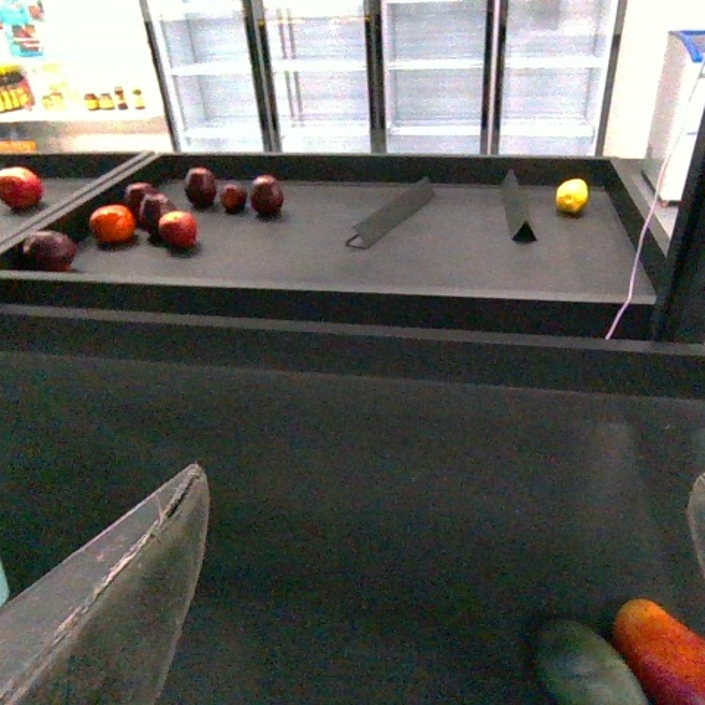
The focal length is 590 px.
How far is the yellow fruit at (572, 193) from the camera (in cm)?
127.6
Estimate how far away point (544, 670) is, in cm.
44.2
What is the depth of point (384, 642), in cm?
49.4
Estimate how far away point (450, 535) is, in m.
0.589
